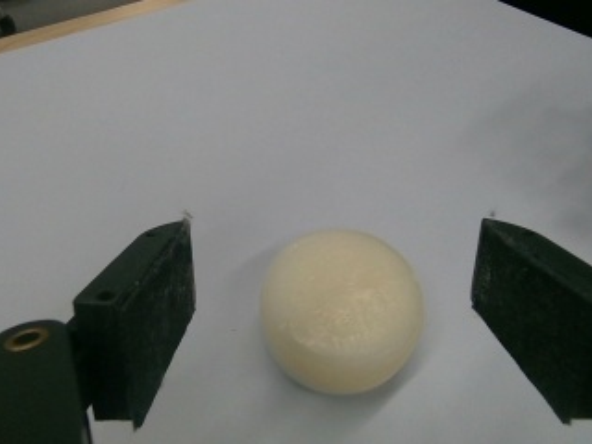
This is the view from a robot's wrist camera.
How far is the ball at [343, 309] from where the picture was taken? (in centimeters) Roughly 15 centimeters.
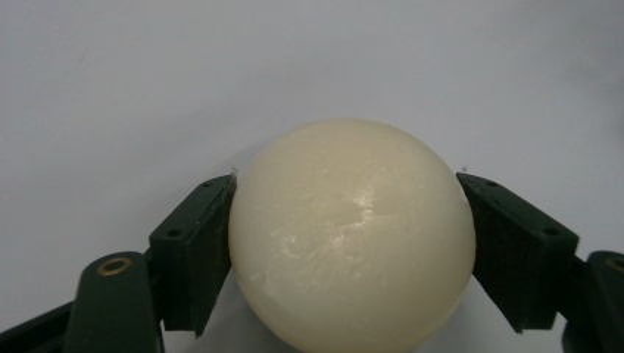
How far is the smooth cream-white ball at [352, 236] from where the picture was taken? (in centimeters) Roughly 7 centimeters.
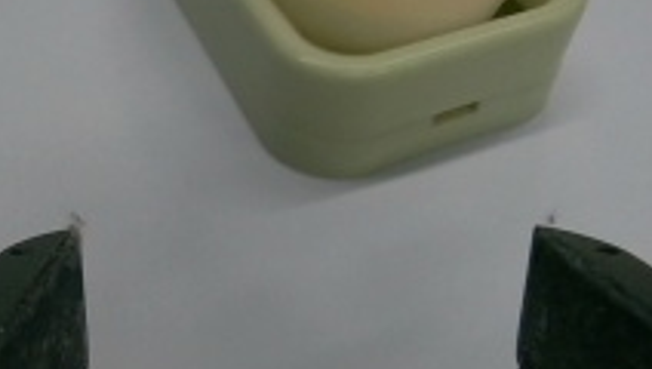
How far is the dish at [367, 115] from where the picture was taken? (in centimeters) Roughly 16 centimeters.
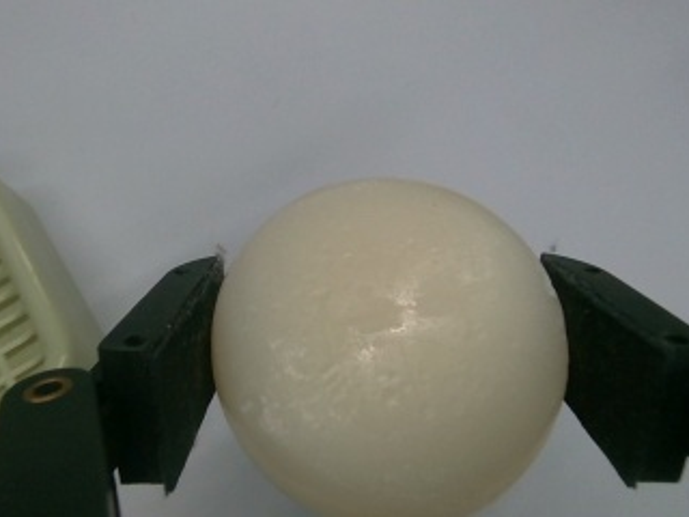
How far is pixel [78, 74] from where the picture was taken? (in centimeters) Roughly 23 centimeters.
